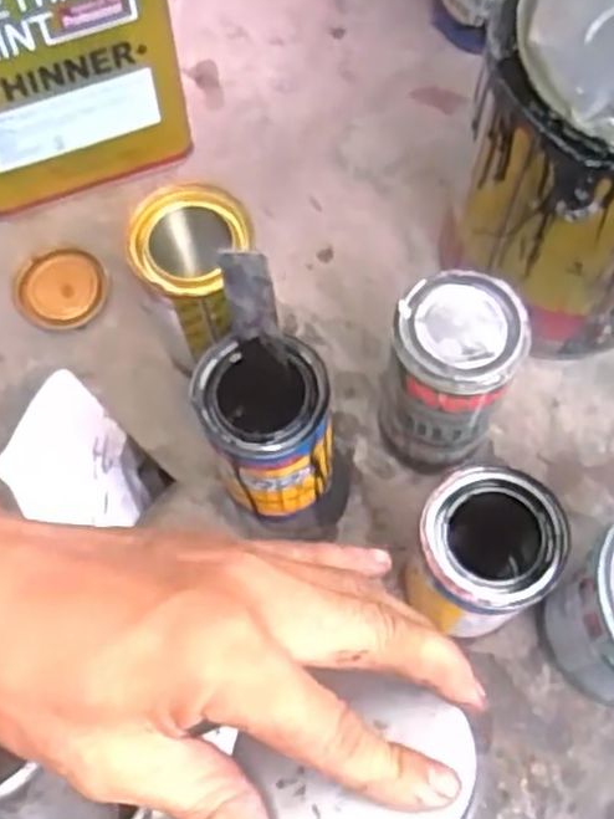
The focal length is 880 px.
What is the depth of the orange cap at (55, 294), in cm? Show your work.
Opposite edges: (14, 289), (108, 289)
Real size ≈ 6.7 cm
Size in pixels = 108 - 14 = 94 px
Depth = focal length · real size / size in pixels = 880 · 6.7 / 94 = 62.7 cm
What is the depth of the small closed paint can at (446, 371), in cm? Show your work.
Opposite edges: (451, 269), (451, 469)
Real size ≈ 12.0 cm
Size in pixels = 469 - 269 = 200 px
Depth = focal length · real size / size in pixels = 880 · 12.0 / 200 = 52.8 cm
